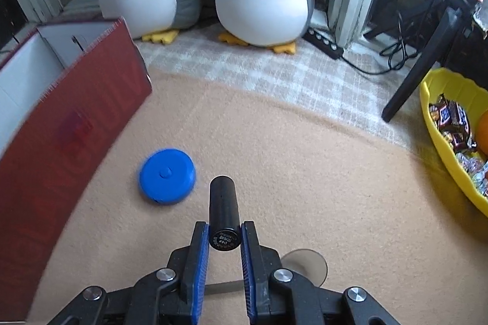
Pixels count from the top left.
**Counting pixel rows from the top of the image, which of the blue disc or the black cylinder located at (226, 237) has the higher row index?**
the black cylinder

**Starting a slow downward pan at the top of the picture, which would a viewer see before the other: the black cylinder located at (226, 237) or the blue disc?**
the blue disc

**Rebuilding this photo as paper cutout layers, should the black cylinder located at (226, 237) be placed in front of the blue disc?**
yes

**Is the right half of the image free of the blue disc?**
yes

